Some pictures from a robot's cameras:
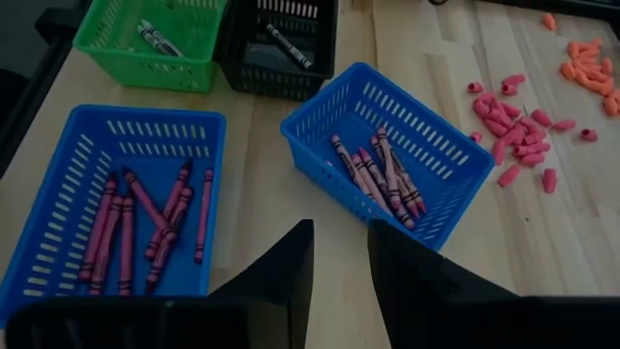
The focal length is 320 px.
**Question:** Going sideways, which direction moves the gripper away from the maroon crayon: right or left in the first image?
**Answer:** right

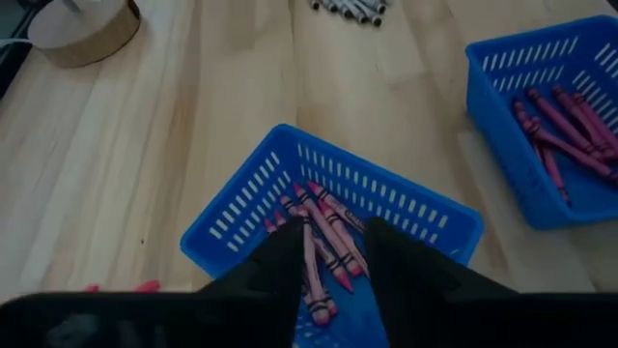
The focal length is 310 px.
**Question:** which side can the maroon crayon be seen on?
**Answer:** right

